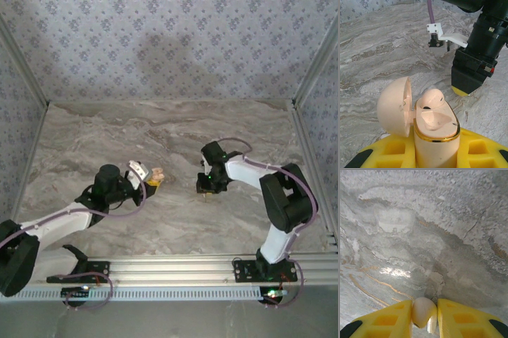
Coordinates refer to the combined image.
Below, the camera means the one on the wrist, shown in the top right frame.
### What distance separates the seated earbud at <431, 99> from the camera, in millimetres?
~72 millimetres

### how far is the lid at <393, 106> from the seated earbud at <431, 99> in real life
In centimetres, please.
~2.1 centimetres

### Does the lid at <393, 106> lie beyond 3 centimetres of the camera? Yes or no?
Yes

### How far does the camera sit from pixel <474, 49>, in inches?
~7.8 inches

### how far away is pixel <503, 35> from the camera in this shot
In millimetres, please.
~179 millimetres

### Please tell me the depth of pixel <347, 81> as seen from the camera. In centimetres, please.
~30.5 centimetres

